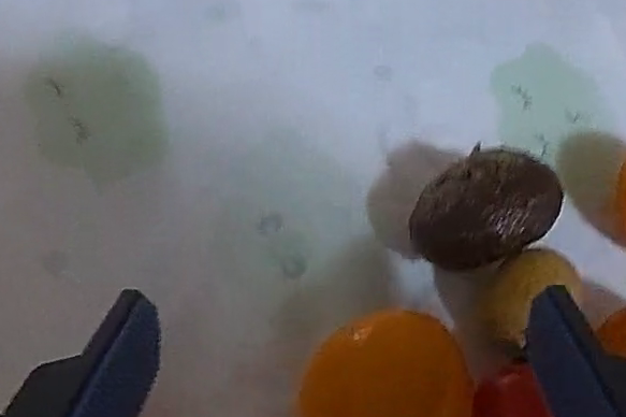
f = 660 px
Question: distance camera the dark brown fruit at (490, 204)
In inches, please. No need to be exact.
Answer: About 6 inches.

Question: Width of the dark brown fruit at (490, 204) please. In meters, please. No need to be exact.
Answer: 0.03 meters wide.

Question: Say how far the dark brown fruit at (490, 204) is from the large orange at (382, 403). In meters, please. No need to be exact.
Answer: Roughly 0.06 meters in a straight line.

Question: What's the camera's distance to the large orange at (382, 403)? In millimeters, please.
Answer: 120 millimeters from the camera.

